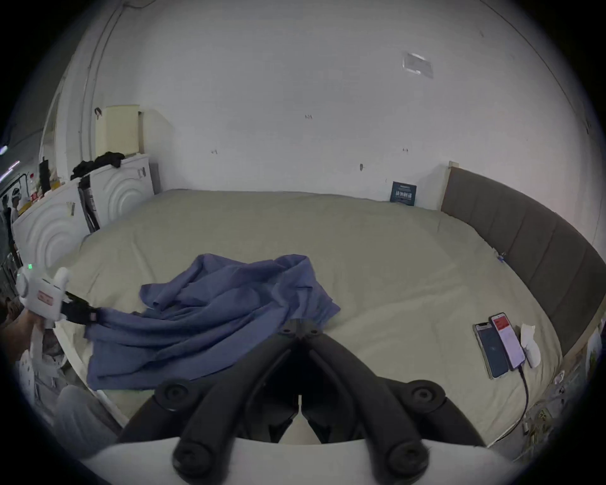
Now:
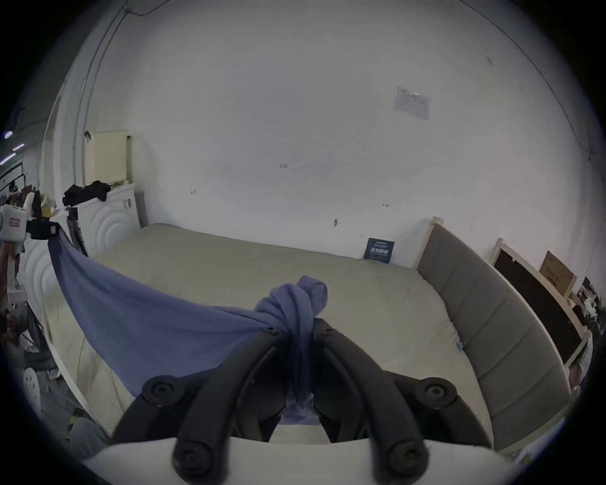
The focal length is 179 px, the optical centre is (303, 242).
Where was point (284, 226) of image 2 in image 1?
[311, 173]
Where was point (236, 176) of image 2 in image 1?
[259, 130]
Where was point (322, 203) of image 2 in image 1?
[347, 149]
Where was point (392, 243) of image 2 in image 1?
[414, 187]
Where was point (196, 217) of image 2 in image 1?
[216, 176]
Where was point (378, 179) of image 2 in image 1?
[395, 125]
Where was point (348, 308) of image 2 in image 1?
[393, 228]
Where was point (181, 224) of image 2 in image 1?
[199, 188]
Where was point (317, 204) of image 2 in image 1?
[341, 149]
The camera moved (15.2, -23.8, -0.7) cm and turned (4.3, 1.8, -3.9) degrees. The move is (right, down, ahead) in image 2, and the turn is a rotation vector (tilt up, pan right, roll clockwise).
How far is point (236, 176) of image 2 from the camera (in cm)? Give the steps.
Match in image 1: (259, 130)
Lens distortion: too large to triangulate
Depth ≈ 98.8 cm
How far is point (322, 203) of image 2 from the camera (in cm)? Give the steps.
Match in image 1: (347, 149)
Lens distortion: too large to triangulate
Depth ≈ 99.7 cm
